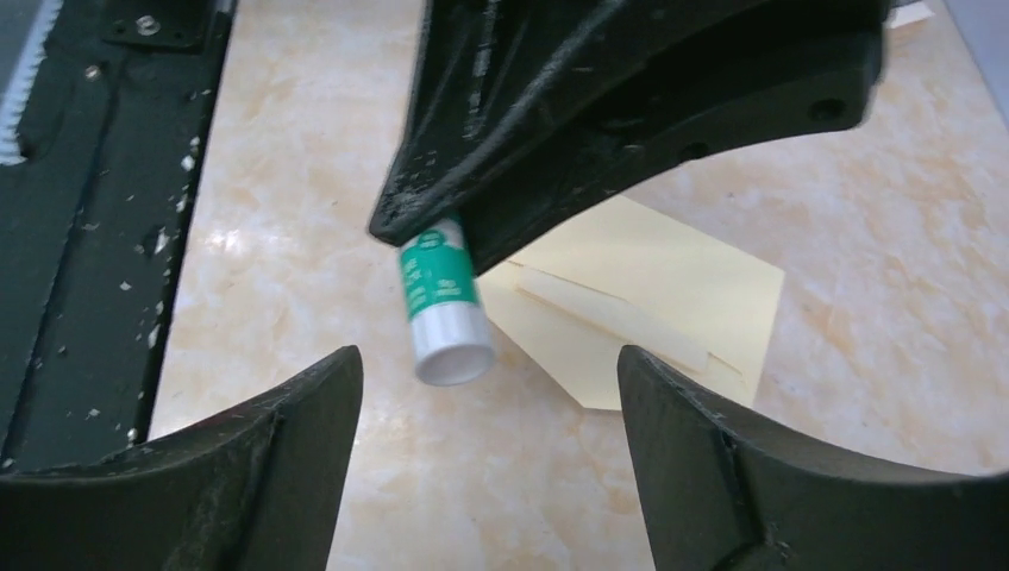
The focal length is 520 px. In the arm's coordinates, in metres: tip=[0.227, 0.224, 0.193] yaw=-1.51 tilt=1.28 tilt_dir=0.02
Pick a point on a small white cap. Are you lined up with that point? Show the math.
Small white cap: at (450, 327)
Going straight down, the gripper lands at: (448, 439)
Error right in the image ≈ -0.014 m
Error up in the image ≈ -0.003 m
Image right, in the arm's axes = (cos(yaw), sin(yaw)) = (cos(-1.51), sin(-1.51)) = (0.061, -0.998)
Image up, in the arm's axes = (-sin(yaw), cos(yaw)) = (0.998, 0.061)
Move = error right × image right + error up × image up = -0.014 × (0.061, -0.998) + (-0.003) × (0.998, 0.061) = (-0.004, 0.014) m
Goal = tip + move = (0.227, 0.224) + (-0.004, 0.014) = (0.223, 0.238) m
Length of the move = √((-0.004)² + 0.014²) = 0.015 m
Lined up (within 0.02 m)? 0.015 < 0.02, so yes
